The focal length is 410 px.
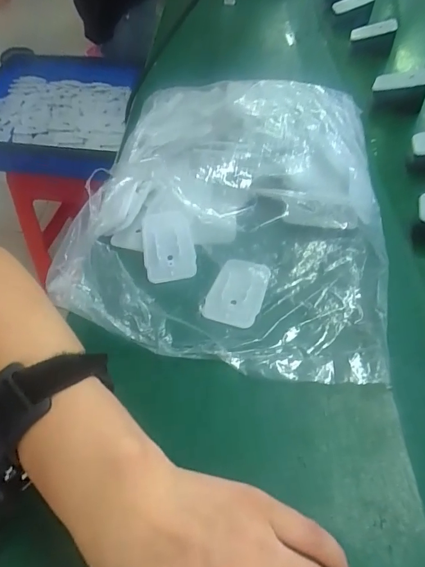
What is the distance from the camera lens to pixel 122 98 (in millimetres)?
1040

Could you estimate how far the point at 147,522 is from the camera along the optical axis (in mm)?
183

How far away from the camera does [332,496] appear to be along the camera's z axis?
0.811 ft

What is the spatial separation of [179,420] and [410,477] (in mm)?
151

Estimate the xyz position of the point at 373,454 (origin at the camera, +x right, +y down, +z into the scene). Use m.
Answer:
(0.101, 0.107, 0.257)

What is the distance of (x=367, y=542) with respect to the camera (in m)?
0.23

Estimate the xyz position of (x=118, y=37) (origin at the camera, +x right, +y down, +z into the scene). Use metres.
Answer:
(-0.248, -0.652, 1.090)

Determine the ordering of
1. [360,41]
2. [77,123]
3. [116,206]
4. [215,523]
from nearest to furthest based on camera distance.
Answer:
[215,523] < [116,206] < [360,41] < [77,123]

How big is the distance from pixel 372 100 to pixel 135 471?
1.680 feet

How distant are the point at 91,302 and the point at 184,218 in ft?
0.39

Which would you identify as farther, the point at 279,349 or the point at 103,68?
the point at 103,68

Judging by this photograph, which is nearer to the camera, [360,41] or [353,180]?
[353,180]

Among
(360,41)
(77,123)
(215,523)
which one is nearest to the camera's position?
(215,523)

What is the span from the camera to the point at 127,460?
20.0 cm

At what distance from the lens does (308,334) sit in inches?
12.32

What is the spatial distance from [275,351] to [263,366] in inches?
0.61

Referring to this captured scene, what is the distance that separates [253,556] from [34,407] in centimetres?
12.4

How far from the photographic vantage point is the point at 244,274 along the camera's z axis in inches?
13.77

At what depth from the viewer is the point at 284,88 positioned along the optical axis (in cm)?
41.2

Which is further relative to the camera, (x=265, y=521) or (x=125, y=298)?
(x=125, y=298)

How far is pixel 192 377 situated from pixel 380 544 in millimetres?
152

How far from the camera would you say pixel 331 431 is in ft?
0.88

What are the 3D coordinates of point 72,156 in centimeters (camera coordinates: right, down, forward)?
(-29.0, -26.3, 84.9)
